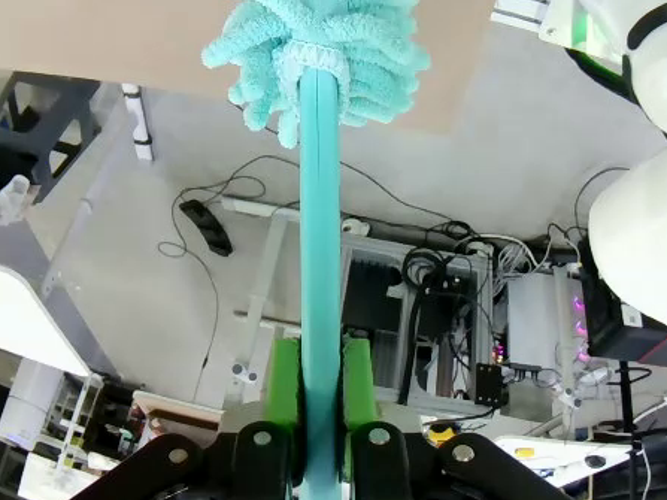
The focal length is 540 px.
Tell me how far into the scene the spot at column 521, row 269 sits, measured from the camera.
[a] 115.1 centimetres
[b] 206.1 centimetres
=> b
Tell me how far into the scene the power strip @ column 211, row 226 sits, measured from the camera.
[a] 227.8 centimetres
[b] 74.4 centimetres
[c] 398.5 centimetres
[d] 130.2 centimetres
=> a
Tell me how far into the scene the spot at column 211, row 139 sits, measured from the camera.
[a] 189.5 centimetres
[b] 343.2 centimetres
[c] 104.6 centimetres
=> a
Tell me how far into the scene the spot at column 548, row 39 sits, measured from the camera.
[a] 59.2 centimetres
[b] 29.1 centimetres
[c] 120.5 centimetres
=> a
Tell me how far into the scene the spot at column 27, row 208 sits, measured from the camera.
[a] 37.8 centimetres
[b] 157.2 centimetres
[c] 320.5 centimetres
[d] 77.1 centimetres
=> b
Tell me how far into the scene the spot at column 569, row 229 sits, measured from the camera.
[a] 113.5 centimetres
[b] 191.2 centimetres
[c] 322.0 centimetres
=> b
